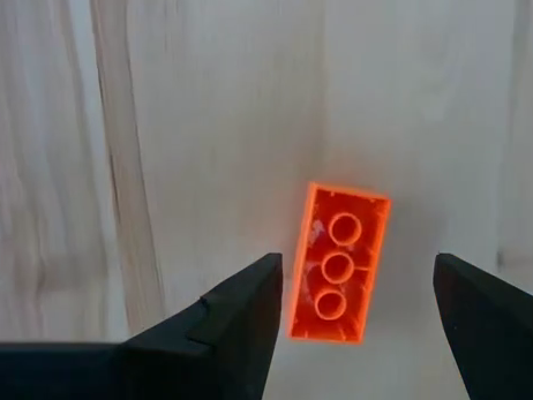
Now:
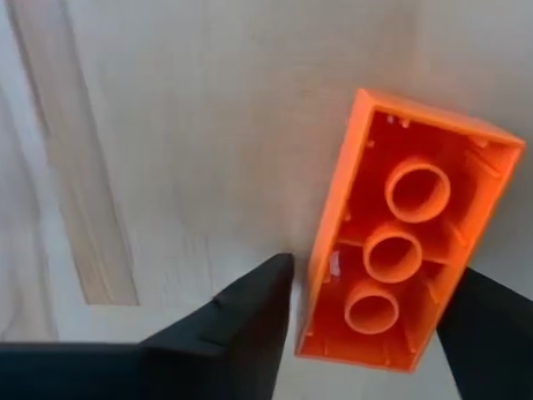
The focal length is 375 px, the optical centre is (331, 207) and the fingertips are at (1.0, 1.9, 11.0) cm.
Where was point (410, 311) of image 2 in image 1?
[350, 304]
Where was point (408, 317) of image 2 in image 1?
[350, 307]
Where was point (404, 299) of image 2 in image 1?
[348, 294]
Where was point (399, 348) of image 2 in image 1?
[349, 328]
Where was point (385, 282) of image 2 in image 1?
[335, 283]
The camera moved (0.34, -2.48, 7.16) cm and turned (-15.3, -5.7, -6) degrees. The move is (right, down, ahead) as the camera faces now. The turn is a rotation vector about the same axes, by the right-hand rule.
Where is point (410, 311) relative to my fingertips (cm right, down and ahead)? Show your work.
In image 1: (350, 304)
Lens distortion: small
Without the rotation = (350, 304) rotated by (15.3, 5.7, 6) degrees = (382, 206)
Shift in y = 206 - 311 = -105 px
Pixels from centre = 206 - 207 = -1 px
Depth = (focal length * move down - pixels from centre * move ahead) / shift = (375 * (-2.48) - (-1) * 7.16) / (-105) = (-930 - (-7.16)) / (-105) = -922.84 / (-105) = 8.8 cm
Right of the camera = (x - centre x) * depth / focal length = (410 - 331) * 8.8 / 375 = 1.9 cm
Down from the camera = (y - centre y) * depth / focal length = (311 - 207) * 8.8 / 375 = 2.4 cm
From the fingertips = (right, down, depth) - fingertips = (1.9, 2.4, 8.8) - (1.0, 1.9, 11.0) = (0.9, 0.5, -2.2) cm
Between the fingers? yes
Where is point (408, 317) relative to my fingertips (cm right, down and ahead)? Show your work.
In image 1: (350, 307)
Lens distortion: small
Without the rotation = (350, 307) rotated by (15.3, 5.7, 6) degrees = (381, 208)
Shift in y = 208 - 317 = -109 px
Pixels from centre = 208 - 207 = 1 px
Depth = (focal length * move down - pixels from centre * move ahead) / shift = (375 * (-2.48) - 1 * 7.16) / (-109) = (-930 - 7.16) / (-109) = -937.16 / (-109) = 8.6 cm
Right of the camera = (x - centre x) * depth / focal length = (408 - 331) * 8.6 / 375 = 1.8 cm
Down from the camera = (y - centre y) * depth / focal length = (317 - 207) * 8.6 / 375 = 2.5 cm
From the fingertips = (right, down, depth) - fingertips = (1.8, 2.5, 8.6) - (1.0, 1.9, 11.0) = (0.8, 0.6, -2.4) cm
Between the fingers? yes
